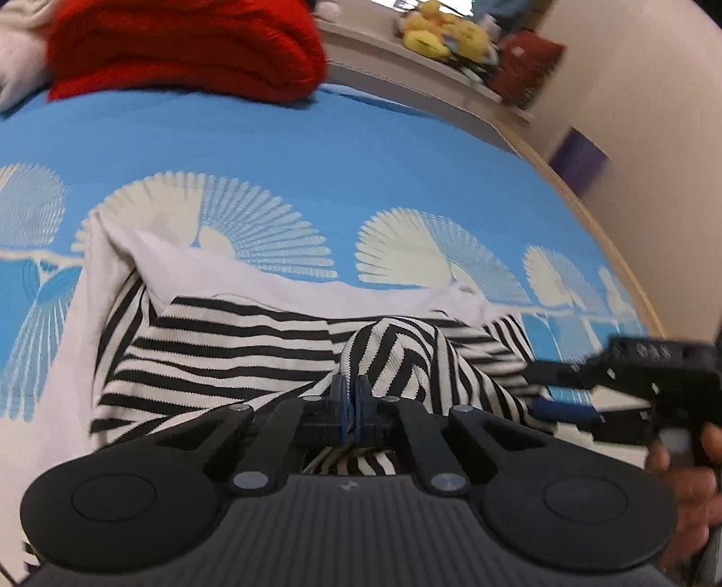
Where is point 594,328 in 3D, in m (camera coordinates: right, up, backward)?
(0.436, -0.052, -0.487)

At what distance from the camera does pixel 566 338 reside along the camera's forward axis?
432 mm

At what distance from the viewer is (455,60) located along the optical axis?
39.71 inches

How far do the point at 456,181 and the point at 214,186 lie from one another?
0.46m

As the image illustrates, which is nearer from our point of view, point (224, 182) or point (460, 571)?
point (460, 571)

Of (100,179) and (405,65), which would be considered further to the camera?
(405,65)

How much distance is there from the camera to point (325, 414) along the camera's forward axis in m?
0.10

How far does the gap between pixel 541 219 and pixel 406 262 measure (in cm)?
50.5

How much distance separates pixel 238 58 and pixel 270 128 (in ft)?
0.54

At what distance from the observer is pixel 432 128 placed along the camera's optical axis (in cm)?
78.3

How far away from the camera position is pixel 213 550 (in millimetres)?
39

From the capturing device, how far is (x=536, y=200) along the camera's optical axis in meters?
0.76

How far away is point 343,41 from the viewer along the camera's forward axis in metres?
0.85

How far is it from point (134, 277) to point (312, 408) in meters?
0.22

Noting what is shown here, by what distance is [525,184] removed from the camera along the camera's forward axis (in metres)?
0.80

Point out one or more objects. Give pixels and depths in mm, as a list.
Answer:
- blue bedspread (315, 149): 491 mm
- small black-and-white striped garment (217, 342): 229 mm

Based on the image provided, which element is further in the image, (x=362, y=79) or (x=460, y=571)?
(x=362, y=79)

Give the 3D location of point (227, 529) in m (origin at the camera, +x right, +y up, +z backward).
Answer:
(-0.021, -0.039, -0.044)
